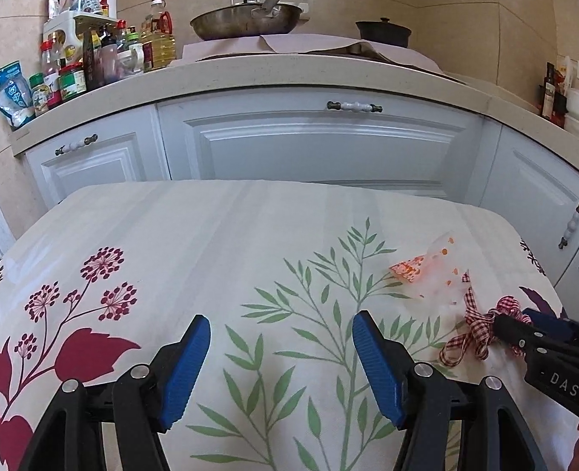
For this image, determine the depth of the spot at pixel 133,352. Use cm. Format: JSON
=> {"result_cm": 14.8}
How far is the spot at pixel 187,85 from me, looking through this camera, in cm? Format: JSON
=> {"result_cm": 40.1}
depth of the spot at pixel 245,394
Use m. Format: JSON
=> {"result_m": 0.132}
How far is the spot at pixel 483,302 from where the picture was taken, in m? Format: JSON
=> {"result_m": 0.182}
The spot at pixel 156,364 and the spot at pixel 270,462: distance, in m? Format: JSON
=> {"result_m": 0.086}
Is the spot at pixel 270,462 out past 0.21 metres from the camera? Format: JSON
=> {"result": false}
